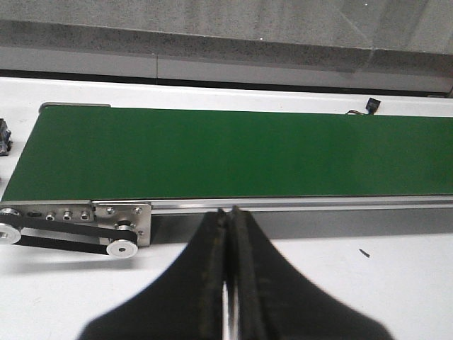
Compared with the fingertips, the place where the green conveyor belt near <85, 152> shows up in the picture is higher.
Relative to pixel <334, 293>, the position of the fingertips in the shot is higher.
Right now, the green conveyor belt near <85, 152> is 29.3 cm from the gripper tips.
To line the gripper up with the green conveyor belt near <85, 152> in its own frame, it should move 14.4 cm to the left and 5.4 cm down.
